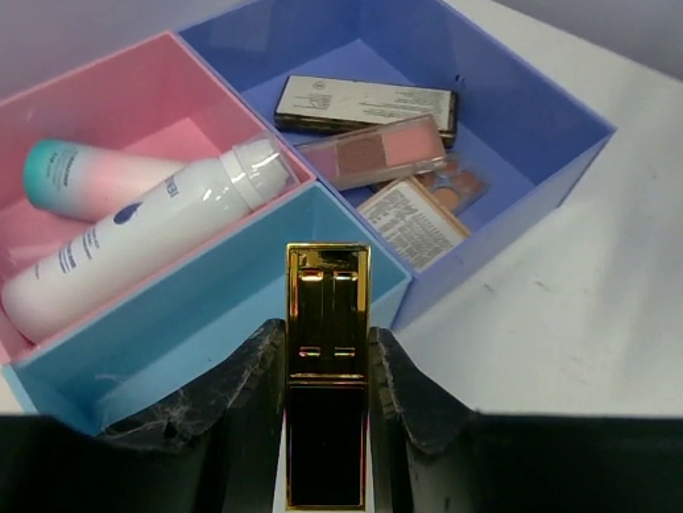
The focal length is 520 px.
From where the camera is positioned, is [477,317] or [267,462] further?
[477,317]

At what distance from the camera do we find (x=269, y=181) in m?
0.260

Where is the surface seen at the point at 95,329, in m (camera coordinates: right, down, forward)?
(-0.110, 0.032, 0.230)

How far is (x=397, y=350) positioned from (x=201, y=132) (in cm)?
29.7

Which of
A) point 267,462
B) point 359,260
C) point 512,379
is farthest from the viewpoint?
point 512,379

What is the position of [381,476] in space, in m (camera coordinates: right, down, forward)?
(0.008, 0.042, 0.096)

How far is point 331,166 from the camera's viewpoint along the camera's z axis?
342 mm

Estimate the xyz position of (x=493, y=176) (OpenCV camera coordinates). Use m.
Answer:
(0.110, -0.058, 0.376)

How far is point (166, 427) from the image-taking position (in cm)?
7.5

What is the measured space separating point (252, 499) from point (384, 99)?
326 mm

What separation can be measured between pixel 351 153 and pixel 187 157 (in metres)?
0.114

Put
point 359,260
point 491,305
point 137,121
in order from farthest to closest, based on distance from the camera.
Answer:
point 137,121
point 491,305
point 359,260

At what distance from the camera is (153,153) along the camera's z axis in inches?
14.29

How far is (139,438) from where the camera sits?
6.8cm

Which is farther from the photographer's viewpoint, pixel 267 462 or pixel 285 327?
pixel 285 327

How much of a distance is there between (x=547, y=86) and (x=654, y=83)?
0.195 m

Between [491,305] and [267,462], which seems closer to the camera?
[267,462]

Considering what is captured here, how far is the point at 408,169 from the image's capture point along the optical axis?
1.080 ft

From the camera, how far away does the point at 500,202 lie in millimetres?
364

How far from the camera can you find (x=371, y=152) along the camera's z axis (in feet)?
1.120

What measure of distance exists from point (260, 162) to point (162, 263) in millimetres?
69

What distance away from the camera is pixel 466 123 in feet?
1.307

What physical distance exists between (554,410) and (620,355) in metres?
0.061
